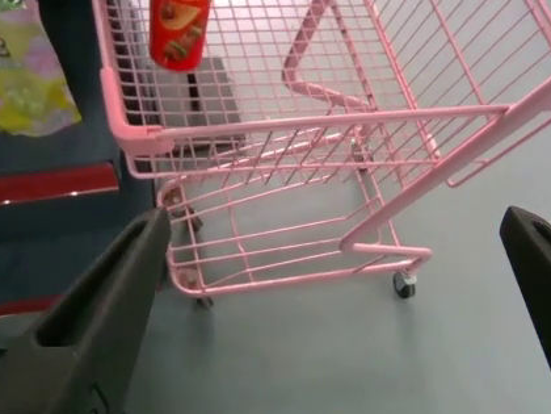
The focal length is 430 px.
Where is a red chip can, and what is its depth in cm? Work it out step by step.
Pixel: (180, 30)
Endpoints: (150, 36), (205, 36)
Size in pixels = 205 - 150 = 55 px
Real size ≈ 6.3 cm
Distance from the camera = focal length · real size / size in pixels = 430 · 6.3 / 55 = 49.3 cm
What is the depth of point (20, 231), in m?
0.917
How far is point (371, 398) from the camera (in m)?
1.034
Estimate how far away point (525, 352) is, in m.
1.132
